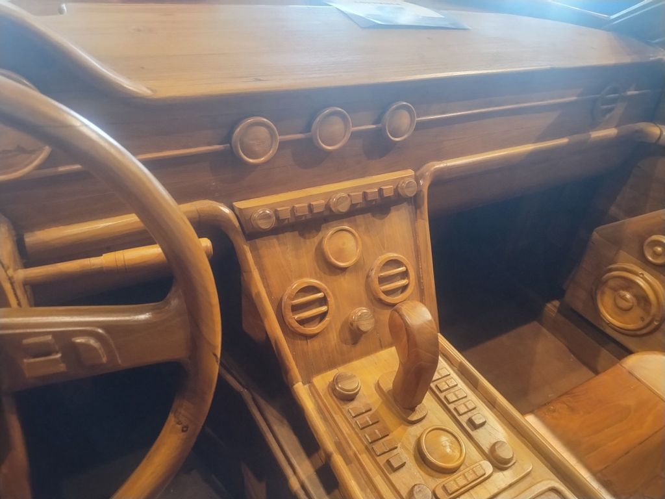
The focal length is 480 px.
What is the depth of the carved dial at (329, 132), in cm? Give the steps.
Endpoints: (331, 107), (331, 151)
Physical span ~ 5.4 cm
Span in pixels = 151 - 107 = 44 px
Depth = focal length * physical span / span in pixels = 480 * 5.4 / 44 = 58.9 cm
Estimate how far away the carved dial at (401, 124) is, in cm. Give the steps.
Endpoints: (399, 101), (399, 141)
Physical span ~ 5.3 cm
Span in pixels = 141 - 101 = 40 px
Depth = focal length * physical span / span in pixels = 480 * 5.3 / 40 = 63.6 cm
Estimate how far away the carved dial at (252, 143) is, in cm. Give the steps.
Endpoints: (230, 140), (279, 140)
Physical span ~ 5.5 cm
Span in pixels = 279 - 230 = 49 px
Depth = focal length * physical span / span in pixels = 480 * 5.5 / 49 = 53.9 cm
